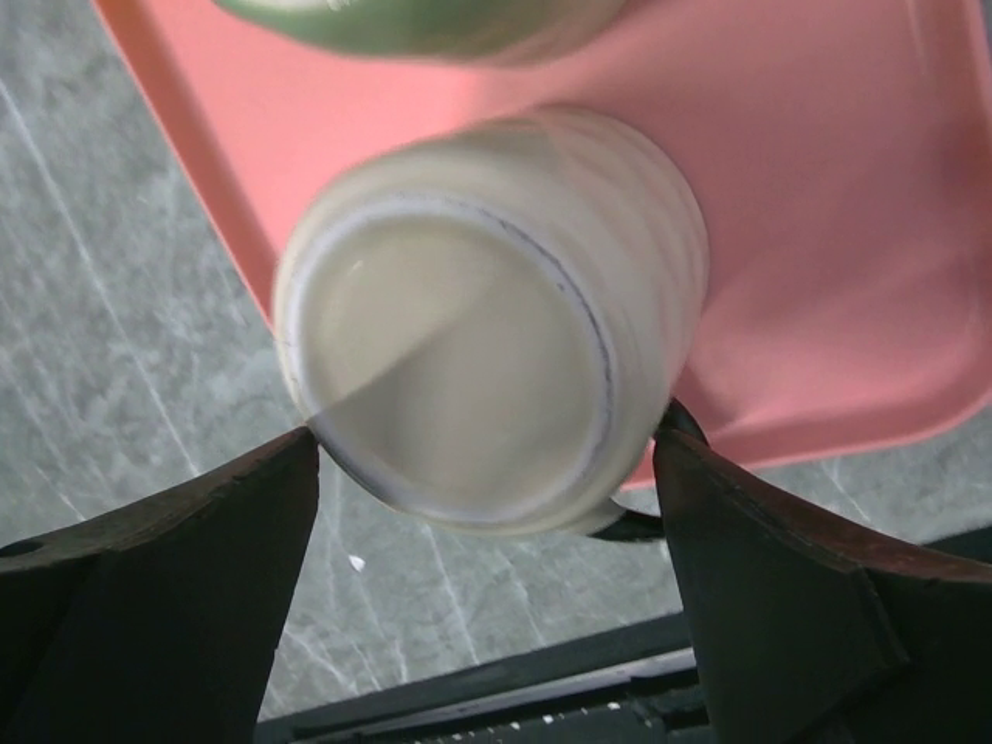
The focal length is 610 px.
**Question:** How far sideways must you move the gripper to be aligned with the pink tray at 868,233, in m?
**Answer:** 0.099m to the right

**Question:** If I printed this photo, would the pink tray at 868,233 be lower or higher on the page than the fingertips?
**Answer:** Higher

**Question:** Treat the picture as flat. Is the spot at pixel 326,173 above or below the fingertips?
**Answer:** Above

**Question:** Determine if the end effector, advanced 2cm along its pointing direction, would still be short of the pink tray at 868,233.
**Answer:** Yes

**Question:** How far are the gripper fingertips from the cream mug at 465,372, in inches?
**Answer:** Approx. 1.5in

